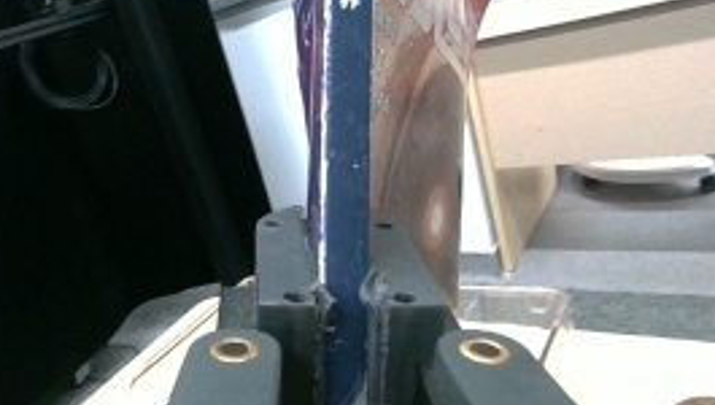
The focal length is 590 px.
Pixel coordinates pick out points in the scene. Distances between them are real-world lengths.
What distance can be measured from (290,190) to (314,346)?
74.02 inches

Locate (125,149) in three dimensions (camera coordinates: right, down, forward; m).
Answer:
(-0.676, -0.154, 1.631)

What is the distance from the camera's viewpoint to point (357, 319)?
8.6cm

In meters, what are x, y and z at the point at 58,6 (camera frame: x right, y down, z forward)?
(-0.769, -0.506, 1.420)

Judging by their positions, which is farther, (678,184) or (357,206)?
(678,184)

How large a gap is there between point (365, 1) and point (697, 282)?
167.4cm

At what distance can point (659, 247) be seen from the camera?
170.6cm

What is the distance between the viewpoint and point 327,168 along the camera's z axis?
0.086 meters

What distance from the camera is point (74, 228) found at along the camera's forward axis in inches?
59.53

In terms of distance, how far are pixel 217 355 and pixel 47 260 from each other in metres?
1.597

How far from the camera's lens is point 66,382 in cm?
149.9

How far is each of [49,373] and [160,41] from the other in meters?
0.960

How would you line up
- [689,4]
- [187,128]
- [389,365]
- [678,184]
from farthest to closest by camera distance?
1. [678,184]
2. [187,128]
3. [689,4]
4. [389,365]

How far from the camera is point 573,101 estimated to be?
149.3cm

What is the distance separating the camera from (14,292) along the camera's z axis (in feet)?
4.476

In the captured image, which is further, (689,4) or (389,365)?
(689,4)

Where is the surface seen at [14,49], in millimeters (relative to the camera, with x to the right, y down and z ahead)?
(-853, -383, 1358)

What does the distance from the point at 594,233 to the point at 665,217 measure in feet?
0.635

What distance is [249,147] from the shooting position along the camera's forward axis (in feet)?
5.838

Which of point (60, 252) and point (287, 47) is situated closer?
point (60, 252)

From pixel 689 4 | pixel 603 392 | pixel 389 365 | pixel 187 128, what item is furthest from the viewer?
pixel 187 128

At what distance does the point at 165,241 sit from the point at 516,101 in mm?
1078

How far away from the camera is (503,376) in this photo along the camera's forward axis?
2.79 inches
